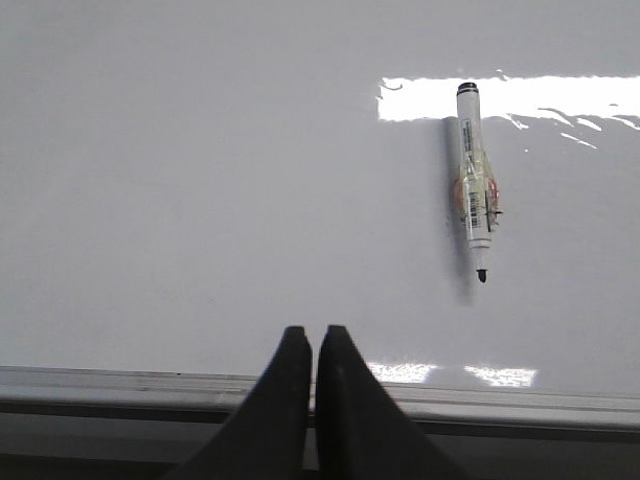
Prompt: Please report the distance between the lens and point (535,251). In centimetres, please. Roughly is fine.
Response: 35 cm

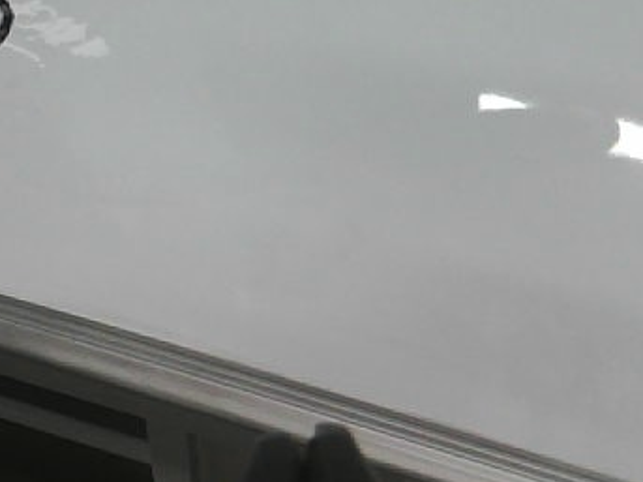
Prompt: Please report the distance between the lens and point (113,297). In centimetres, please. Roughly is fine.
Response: 32 cm

